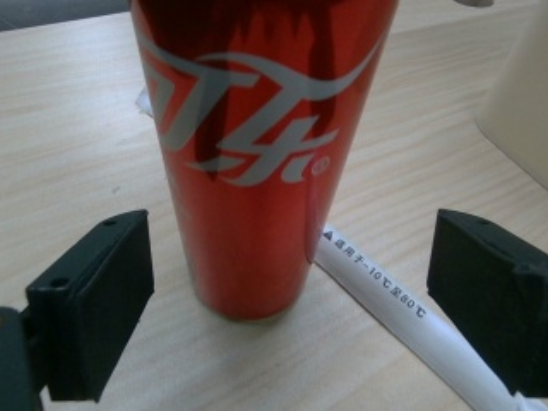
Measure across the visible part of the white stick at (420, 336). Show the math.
Physical size ≈ 1.8 cm
Endpoints: (411, 348), (437, 317)
Size in the image = √((437 − 411)² + (348 − 317)²) = 40 px
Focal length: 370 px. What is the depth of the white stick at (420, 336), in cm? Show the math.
Depth = focal length × physical size / size in the image = 370 × 1.8 / 40 = 16.6 cm
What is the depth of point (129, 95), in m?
0.259
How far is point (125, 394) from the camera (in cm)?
14.6
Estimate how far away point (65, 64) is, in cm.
27.8
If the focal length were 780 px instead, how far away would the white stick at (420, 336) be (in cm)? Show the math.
Depth = focal length × physical size / size in the image = 780 × 1.8 / 40 = 35.1 cm
